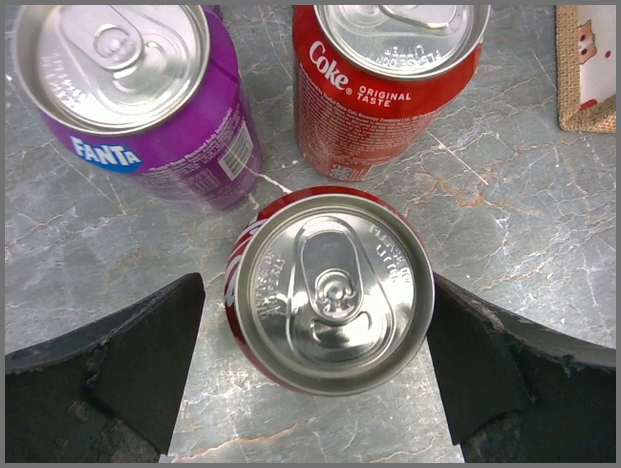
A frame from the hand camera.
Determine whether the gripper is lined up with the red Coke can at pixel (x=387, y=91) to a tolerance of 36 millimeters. no
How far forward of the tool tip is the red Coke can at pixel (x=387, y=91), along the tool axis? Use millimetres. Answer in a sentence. The gripper's remaining advance to be level with the red Coke can at pixel (x=387, y=91) is 25 millimeters.
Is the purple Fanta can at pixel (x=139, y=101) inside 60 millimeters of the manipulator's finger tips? no
